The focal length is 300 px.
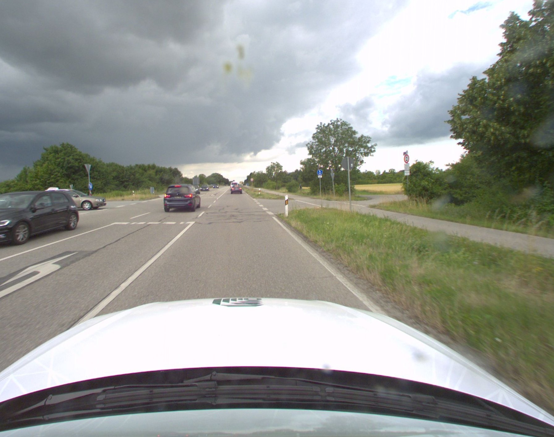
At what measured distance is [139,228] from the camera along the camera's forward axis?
10382 mm

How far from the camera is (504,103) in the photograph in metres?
10.9

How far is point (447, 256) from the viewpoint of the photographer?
5831 millimetres

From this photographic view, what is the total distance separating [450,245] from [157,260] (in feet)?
20.0

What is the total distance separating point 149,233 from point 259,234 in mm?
3540

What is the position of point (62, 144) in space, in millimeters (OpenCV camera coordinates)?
(-36752, -12303, 45418)

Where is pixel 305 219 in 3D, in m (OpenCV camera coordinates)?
(0.94, 0.01, 11.54)

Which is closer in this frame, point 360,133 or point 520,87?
point 520,87

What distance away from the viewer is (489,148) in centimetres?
1356

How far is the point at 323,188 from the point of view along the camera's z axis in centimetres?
3640

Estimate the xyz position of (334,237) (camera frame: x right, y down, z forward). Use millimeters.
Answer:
(1310, 431, 7690)

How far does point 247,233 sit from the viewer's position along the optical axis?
31.2ft

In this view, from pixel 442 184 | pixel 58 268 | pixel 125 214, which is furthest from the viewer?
pixel 442 184

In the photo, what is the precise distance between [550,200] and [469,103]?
4.29 meters

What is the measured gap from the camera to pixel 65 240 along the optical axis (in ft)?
25.7

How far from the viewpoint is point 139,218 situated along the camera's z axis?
13.4 metres

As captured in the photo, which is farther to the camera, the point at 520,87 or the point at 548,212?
the point at 548,212

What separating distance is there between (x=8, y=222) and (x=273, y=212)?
1184 centimetres

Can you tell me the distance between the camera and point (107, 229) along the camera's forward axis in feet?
32.7

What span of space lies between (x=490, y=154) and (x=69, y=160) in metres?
52.9

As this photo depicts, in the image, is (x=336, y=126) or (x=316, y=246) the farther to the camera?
(x=336, y=126)

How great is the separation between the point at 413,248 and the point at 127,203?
2413 cm

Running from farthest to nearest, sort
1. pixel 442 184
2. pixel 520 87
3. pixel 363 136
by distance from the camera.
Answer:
pixel 363 136 → pixel 442 184 → pixel 520 87
